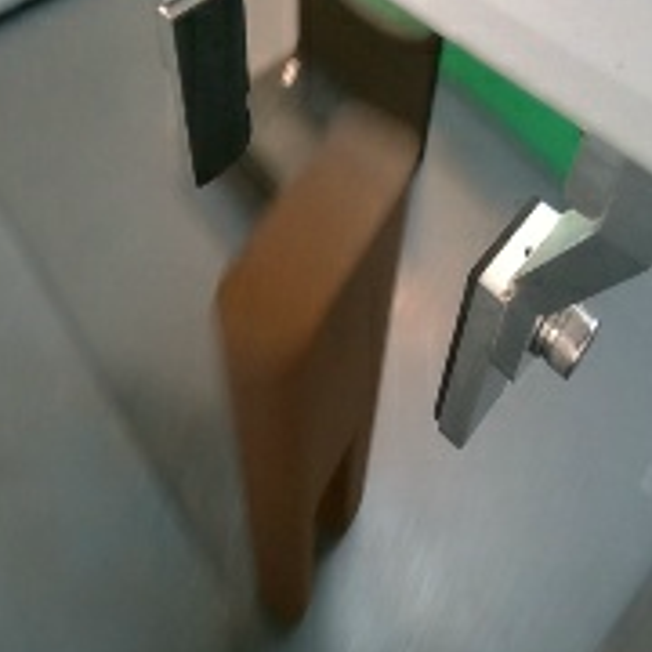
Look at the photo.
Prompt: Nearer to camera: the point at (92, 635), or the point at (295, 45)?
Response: That would be the point at (92, 635).

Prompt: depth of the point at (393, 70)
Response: Approximately 351 mm.

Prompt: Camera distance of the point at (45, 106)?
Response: Close to 390 mm.

